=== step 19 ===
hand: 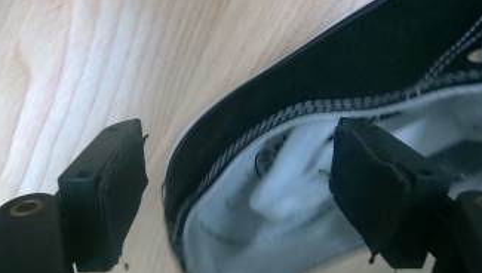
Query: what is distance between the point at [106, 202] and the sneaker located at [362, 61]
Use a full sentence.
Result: The distance separating the point at [106, 202] and the sneaker located at [362, 61] is roughly 120 mm.
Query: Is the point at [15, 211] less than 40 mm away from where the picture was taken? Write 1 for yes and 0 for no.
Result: 0
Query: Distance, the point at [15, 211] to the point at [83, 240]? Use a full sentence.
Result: Measured point to point, the point at [15, 211] and the point at [83, 240] are 17 mm apart.
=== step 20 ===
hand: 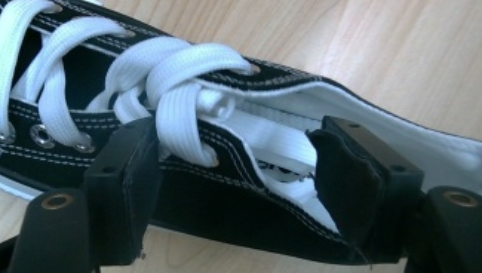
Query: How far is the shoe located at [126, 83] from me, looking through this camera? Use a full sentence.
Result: The shoe located at [126, 83] sits 106 mm from the camera.
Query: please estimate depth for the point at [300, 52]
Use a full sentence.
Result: By my estimate, the point at [300, 52] is 181 mm from the camera.
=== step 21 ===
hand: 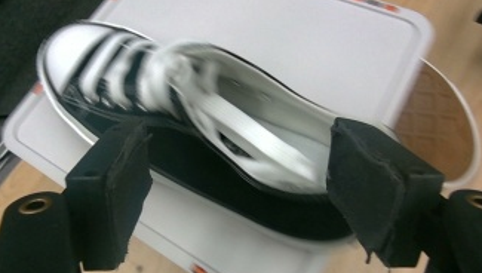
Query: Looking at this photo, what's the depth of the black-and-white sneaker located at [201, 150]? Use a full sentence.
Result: The black-and-white sneaker located at [201, 150] has a depth from the camera of 187 mm.
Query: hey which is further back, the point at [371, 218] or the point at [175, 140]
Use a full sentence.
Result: Checking the point at [371, 218] against the point at [175, 140], the farther from the camera turns out to be the point at [175, 140].
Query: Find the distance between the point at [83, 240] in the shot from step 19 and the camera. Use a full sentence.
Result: The distance from the camera to the point at [83, 240] in the shot from step 19 comes out to 74 mm.
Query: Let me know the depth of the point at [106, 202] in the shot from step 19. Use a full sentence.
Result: Measured from the camera, the point at [106, 202] in the shot from step 19 is 74 mm away.
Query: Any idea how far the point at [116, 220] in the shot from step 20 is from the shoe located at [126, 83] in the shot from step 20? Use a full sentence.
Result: The 3D distance between the point at [116, 220] in the shot from step 20 and the shoe located at [126, 83] in the shot from step 20 comes to 51 mm.
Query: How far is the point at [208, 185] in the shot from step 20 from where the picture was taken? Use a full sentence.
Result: In camera coordinates, the point at [208, 185] in the shot from step 20 has a depth of 114 mm.
